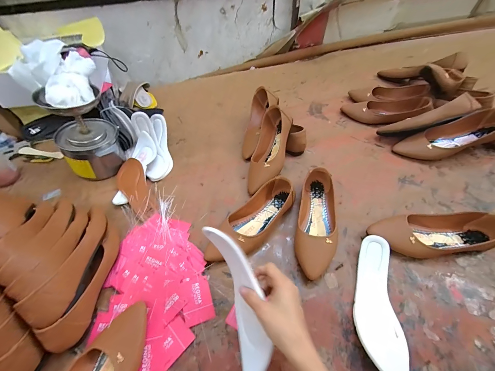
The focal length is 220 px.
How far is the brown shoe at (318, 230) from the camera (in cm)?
48.8
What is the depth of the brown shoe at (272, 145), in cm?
57.9
